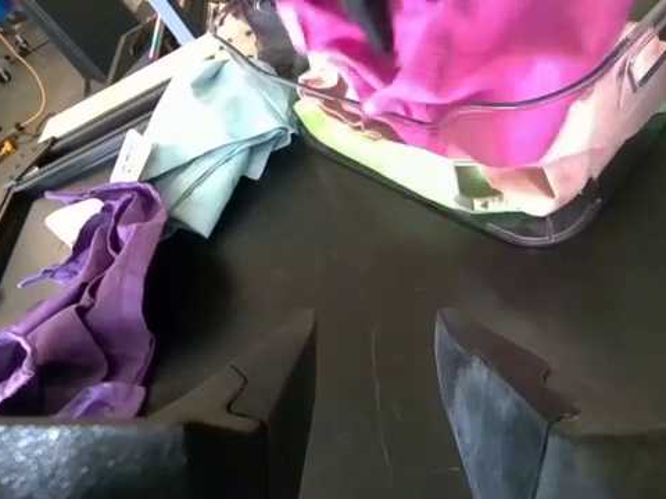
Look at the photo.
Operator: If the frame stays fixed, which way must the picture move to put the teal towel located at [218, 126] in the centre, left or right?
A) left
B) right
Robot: B
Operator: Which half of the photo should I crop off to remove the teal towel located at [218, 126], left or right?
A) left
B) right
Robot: A
